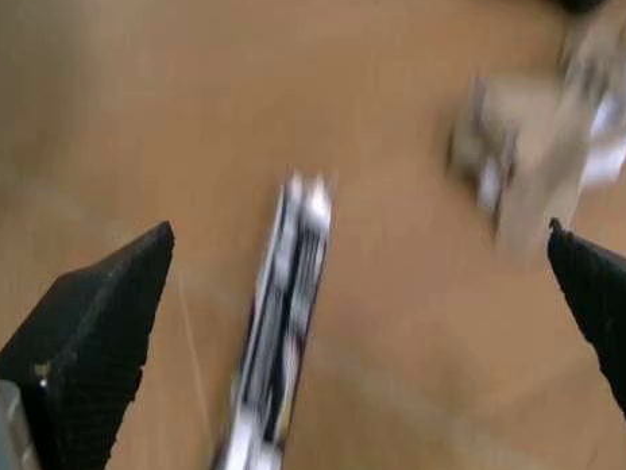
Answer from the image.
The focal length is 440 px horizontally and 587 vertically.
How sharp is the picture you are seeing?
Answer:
Very blurry
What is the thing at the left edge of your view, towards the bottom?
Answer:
It is one of my gripper's black fingers.
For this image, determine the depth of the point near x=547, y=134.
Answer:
Approx. 306 millimeters
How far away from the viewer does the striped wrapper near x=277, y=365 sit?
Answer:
Approx. 248 millimeters
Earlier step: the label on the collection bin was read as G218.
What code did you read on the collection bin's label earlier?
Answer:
G218
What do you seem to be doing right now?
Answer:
I seem to be moving my open gripper over items lying on a brown surface, probably to pick one up.
